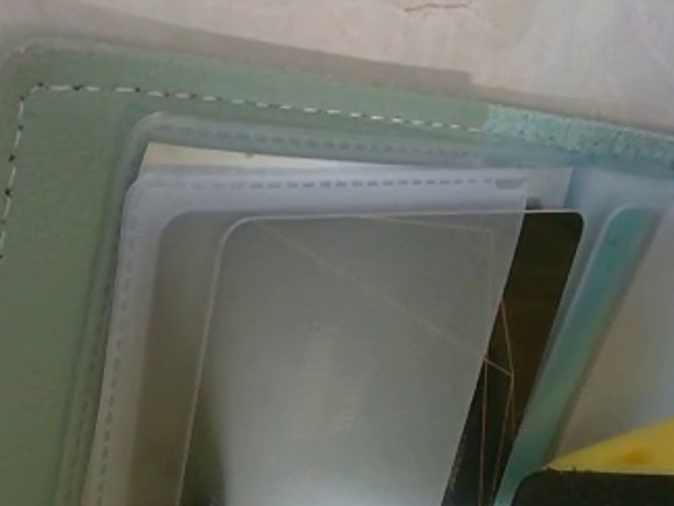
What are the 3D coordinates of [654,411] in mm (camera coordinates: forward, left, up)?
(151, -55, -28)

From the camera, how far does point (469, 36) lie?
0.316 ft

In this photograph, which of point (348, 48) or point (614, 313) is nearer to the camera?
point (348, 48)

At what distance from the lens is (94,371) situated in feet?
0.264

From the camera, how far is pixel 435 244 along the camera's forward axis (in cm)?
10.3

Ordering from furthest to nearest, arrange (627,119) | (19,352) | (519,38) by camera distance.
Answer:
(627,119) > (519,38) > (19,352)

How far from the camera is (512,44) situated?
0.101m

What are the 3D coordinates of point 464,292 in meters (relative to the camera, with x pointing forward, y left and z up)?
(0.109, -0.016, -0.005)

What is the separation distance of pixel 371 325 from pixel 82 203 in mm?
41

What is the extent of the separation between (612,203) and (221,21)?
0.224 feet

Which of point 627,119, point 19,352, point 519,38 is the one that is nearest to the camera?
point 19,352

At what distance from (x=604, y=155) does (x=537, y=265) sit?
1.9 cm

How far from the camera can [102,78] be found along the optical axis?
0.070 meters

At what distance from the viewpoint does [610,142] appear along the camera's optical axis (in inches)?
4.70

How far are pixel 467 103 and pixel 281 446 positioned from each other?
0.047m

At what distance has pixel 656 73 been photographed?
0.400 ft

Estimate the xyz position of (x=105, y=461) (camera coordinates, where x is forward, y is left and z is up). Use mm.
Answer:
(85, 25, -22)

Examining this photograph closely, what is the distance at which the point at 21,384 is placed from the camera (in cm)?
7.6

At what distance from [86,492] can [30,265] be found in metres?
0.028

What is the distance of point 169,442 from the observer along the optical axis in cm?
8.8

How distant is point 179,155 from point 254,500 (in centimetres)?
4.6

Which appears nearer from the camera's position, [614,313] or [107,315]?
[107,315]

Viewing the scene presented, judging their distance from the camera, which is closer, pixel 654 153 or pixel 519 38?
pixel 519 38
